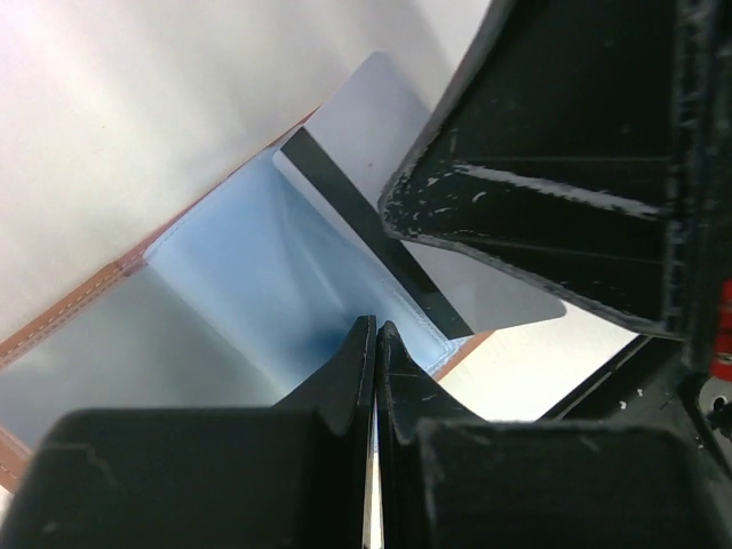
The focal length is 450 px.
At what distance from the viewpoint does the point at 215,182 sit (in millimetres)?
142

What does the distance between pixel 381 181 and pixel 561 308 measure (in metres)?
0.060

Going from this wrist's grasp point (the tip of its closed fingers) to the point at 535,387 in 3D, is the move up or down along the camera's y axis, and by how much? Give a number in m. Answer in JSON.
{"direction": "down", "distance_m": 0.027}

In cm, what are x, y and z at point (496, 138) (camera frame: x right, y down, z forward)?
(2.5, -2.7, 8.9)

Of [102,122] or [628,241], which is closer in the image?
[628,241]

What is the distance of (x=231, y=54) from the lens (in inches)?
5.49

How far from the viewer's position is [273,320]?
0.467 ft

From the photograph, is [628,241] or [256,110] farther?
[256,110]

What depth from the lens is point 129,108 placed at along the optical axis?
0.133 metres

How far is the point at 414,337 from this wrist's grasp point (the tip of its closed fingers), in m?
0.016

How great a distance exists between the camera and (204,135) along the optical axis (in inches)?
5.51

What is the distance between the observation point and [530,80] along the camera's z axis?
0.256ft

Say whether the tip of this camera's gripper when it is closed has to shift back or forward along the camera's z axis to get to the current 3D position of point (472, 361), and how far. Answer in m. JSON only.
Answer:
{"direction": "forward", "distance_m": 0.026}

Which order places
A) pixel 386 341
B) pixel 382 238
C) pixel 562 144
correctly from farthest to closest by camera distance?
1. pixel 382 238
2. pixel 386 341
3. pixel 562 144

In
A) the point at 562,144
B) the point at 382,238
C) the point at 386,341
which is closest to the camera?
the point at 562,144

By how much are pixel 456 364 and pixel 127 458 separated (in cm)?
15.1

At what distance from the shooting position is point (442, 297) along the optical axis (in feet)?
0.467

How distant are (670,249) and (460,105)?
4.7 cm

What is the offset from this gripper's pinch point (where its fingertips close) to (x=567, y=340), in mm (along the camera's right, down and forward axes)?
(81, 8, 37)

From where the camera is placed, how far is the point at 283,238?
141mm

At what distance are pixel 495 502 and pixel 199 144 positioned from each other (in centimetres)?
13.8

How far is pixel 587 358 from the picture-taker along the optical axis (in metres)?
0.190

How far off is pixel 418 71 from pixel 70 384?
0.153m

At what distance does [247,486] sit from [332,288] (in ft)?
0.382

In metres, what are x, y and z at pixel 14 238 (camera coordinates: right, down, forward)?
(-0.104, -0.011, 0.129)

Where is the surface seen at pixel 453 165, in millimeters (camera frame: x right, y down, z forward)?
(18, -25, 101)
